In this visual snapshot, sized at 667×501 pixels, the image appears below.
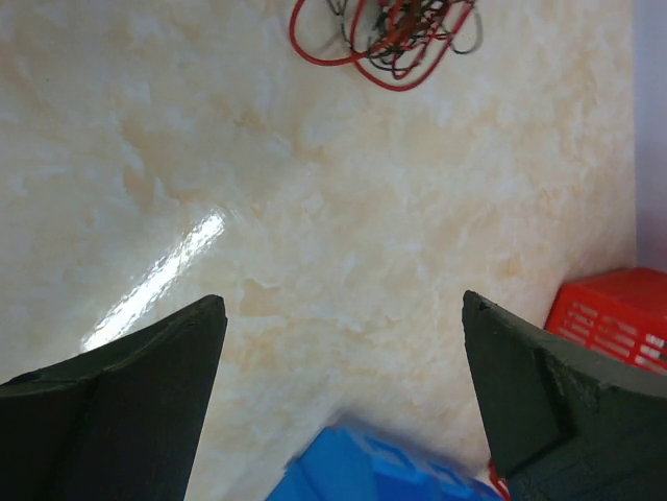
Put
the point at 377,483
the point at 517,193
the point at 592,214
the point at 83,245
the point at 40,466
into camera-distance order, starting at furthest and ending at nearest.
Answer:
1. the point at 592,214
2. the point at 377,483
3. the point at 517,193
4. the point at 83,245
5. the point at 40,466

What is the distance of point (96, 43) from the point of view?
187 millimetres

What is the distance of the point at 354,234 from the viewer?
0.32m

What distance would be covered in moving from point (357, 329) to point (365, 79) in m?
0.21

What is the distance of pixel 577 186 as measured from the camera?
48.8 centimetres

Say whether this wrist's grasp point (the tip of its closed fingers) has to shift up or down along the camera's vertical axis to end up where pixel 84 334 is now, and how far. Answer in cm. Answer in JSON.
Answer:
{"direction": "down", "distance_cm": 3.0}

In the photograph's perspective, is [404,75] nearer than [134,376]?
No

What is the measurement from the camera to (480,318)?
12.7 cm

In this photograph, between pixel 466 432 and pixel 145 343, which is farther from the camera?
pixel 466 432

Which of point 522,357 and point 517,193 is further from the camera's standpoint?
point 517,193

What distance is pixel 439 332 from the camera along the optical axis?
444 millimetres

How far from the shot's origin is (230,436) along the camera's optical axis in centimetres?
33.3

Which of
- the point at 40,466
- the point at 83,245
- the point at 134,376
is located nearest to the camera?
the point at 40,466

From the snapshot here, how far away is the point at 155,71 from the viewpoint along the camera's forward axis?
20.4 cm

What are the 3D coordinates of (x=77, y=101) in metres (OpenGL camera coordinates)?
(-0.124, 0.071, -0.191)

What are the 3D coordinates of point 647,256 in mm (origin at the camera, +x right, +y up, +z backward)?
(526, -9, -686)

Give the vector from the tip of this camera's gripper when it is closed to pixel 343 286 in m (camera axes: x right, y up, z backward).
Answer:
(0.003, -0.010, -0.187)

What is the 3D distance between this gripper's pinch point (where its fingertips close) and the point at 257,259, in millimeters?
144

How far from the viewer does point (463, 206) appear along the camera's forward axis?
381 millimetres

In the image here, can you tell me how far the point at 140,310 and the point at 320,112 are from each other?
0.552 feet

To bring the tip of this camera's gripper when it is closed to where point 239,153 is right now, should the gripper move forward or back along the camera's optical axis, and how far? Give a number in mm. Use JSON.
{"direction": "forward", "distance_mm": 96}

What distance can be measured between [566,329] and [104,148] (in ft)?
1.91

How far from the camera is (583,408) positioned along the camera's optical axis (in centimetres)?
7.3

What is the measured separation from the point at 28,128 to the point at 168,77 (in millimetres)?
68

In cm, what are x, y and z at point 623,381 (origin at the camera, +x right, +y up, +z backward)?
(5.0, -2.3, -7.0)

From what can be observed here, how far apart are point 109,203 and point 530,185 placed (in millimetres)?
392

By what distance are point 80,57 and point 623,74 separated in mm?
519
